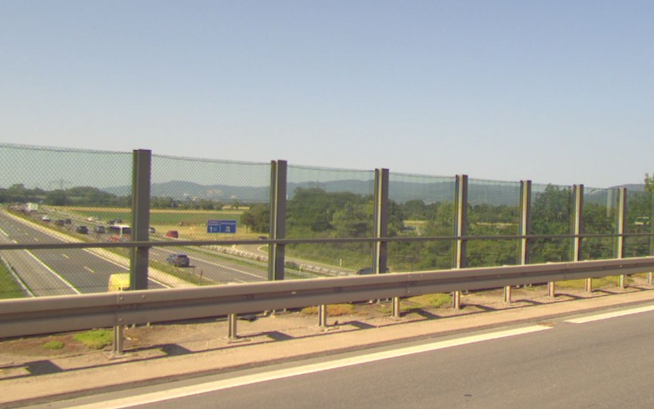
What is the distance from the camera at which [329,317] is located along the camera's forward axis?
9.09 m

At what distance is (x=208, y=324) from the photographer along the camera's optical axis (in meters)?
8.36

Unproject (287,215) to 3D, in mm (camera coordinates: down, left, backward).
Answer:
(152, 541, -9284)

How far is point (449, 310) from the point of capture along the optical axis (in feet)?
32.8

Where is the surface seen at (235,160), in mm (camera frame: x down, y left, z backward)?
(-548, 1179, -8862)

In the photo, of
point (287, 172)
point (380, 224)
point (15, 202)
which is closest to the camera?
point (15, 202)

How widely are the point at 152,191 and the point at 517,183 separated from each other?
7.56 metres

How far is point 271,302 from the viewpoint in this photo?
752 centimetres

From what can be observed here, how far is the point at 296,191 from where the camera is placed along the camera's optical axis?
952cm

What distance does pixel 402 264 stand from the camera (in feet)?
35.9

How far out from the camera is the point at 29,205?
23.7 feet

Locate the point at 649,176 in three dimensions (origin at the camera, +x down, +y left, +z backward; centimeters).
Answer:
(-265, -3174, -6696)

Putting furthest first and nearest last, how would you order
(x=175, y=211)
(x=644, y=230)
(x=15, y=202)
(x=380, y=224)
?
(x=644, y=230) → (x=380, y=224) → (x=175, y=211) → (x=15, y=202)

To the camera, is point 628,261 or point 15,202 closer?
point 15,202

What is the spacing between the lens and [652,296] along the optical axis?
41.2ft

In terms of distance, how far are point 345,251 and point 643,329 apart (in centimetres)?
421

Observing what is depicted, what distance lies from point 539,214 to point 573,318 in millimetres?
3859

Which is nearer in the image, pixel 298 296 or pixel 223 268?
pixel 298 296

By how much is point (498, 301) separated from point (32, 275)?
23.2 ft

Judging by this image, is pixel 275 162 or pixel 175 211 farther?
pixel 275 162

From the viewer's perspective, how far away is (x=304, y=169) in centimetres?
959

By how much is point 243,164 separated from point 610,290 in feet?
26.3

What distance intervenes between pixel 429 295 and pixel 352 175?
2257 mm
